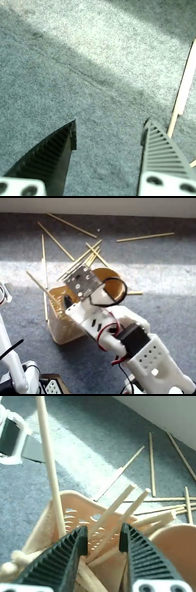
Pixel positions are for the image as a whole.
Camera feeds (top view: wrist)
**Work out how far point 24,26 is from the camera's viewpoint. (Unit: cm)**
23.2 cm

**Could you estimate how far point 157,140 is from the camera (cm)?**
10.6 cm

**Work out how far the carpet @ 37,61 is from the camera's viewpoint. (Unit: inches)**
8.9 in

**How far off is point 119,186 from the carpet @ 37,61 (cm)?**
17.7 cm

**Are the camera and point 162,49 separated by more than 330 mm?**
no

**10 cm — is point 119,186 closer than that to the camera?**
no

